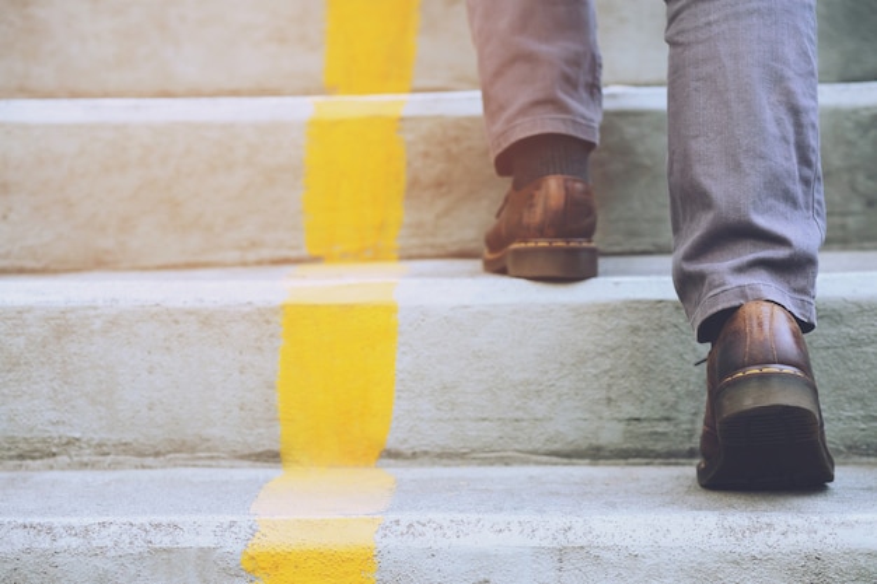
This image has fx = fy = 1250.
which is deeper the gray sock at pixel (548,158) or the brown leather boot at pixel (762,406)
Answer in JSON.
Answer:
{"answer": "gray sock"}
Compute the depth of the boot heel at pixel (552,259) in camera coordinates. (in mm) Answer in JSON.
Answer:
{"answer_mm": 1118}
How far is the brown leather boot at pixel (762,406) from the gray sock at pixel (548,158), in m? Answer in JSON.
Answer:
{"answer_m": 0.359}
